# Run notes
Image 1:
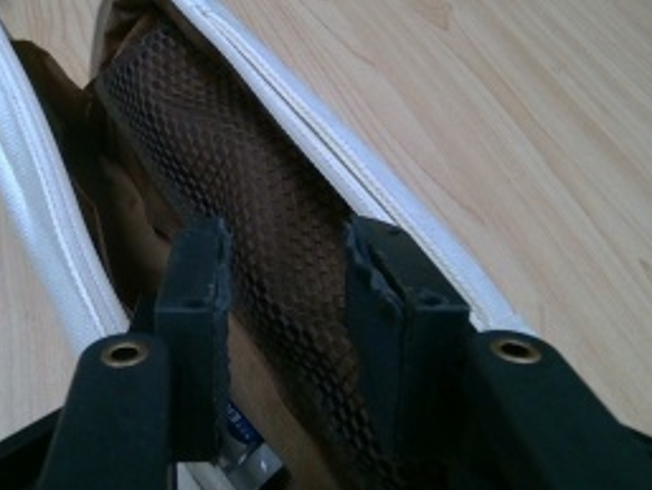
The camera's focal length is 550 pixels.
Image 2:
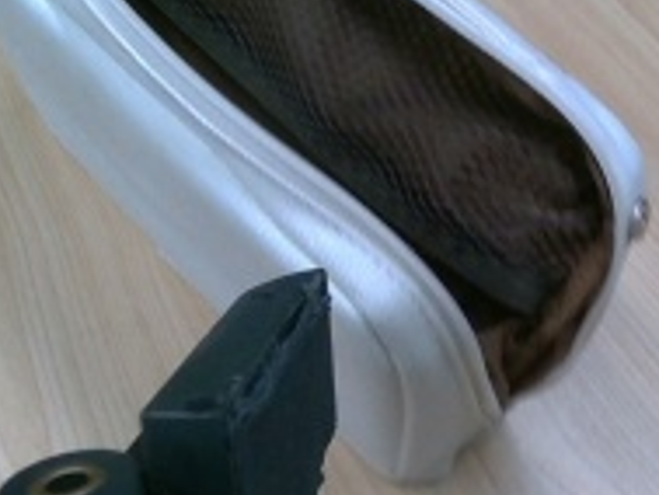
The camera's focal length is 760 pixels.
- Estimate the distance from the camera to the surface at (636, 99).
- 30.6 cm
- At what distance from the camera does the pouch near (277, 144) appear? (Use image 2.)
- 14.6 cm
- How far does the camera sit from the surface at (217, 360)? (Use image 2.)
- 7.8 cm
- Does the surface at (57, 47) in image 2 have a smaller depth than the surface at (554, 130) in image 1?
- yes
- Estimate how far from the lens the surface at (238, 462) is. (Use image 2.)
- 6.9 cm
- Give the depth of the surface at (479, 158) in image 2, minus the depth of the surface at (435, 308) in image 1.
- 11.1 cm
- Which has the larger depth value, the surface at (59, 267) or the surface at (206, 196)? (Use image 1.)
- the surface at (206, 196)
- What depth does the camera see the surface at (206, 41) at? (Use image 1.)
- 15.7 cm
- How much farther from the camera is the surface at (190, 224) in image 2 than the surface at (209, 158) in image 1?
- 2.5 cm
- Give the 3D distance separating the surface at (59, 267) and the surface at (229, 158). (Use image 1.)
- 6.9 cm
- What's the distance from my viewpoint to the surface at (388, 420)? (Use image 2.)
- 17.0 cm
